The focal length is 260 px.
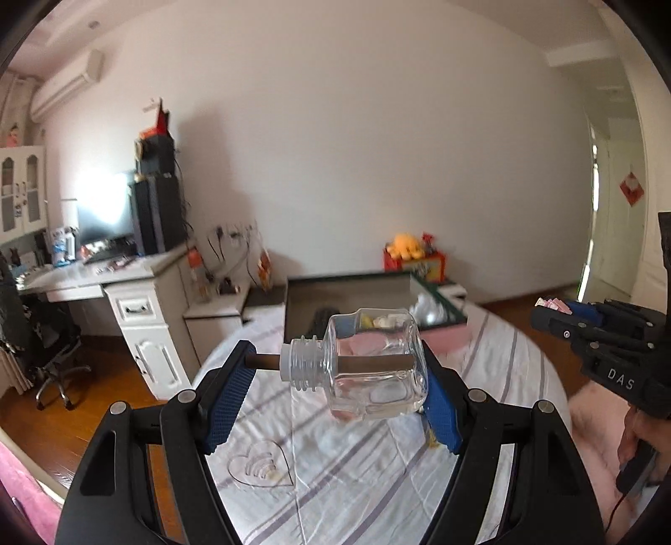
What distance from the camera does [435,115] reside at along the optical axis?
1.292m

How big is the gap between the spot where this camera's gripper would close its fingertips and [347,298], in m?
0.427

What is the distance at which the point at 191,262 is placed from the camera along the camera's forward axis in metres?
1.092

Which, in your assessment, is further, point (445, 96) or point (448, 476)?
point (445, 96)

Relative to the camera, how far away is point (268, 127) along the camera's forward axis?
1.204 m

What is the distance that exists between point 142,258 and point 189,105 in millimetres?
907

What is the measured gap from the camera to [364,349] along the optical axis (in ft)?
0.380

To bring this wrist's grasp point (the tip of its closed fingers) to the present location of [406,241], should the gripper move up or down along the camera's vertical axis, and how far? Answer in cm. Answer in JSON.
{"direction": "up", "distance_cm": 22.2}

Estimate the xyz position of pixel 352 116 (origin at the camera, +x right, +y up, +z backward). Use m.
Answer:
(0.129, 0.895, -1.247)

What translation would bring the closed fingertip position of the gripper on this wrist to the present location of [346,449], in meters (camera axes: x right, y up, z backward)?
(0.018, -0.144, -0.093)

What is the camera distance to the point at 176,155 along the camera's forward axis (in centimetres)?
116.0

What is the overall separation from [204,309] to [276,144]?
0.930m

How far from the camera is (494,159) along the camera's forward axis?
1430mm

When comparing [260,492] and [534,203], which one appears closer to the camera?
[260,492]

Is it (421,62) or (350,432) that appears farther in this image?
(421,62)

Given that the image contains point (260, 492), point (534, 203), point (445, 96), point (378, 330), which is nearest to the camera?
point (378, 330)

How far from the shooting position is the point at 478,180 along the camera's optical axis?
146.3 centimetres

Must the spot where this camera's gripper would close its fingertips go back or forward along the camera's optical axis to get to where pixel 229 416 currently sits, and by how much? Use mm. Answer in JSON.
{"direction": "back", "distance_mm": 50}

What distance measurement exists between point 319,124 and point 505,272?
69.22 inches

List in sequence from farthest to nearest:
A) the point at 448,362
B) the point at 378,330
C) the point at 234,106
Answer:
the point at 234,106 > the point at 448,362 > the point at 378,330

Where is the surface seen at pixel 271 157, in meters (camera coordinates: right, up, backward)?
(-0.311, 0.640, -1.262)

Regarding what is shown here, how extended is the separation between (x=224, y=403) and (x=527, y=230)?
2334mm

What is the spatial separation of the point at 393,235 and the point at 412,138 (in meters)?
0.616

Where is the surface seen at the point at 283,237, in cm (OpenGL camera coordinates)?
(-25.7, 21.3, -141.2)

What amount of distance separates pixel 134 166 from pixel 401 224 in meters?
1.688

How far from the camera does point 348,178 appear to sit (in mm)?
1359

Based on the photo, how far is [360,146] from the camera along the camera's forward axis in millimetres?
1311
